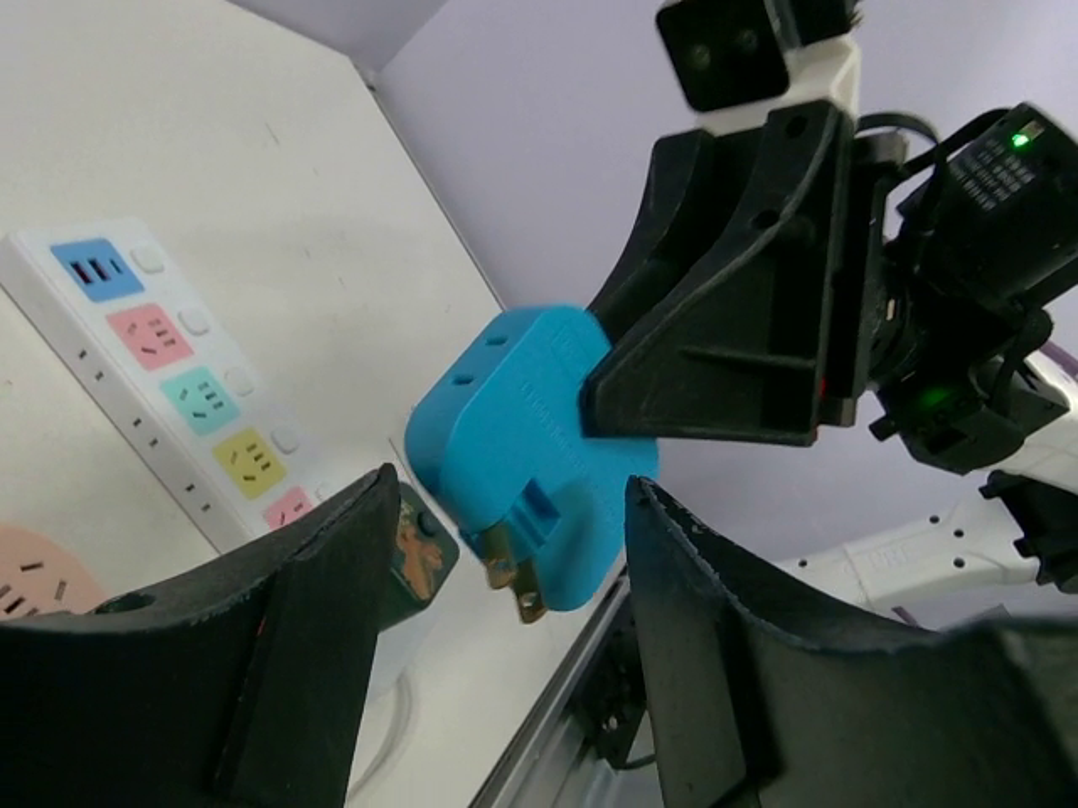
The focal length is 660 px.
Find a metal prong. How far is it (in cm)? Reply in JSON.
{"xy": [499, 563], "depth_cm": 14.2}
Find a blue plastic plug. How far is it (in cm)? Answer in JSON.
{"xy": [499, 450], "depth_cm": 14.0}
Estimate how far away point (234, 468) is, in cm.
34.7
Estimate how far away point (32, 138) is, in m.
0.382
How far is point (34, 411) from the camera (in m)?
0.309
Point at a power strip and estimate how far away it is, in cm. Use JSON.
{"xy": [98, 287], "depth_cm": 33.3}
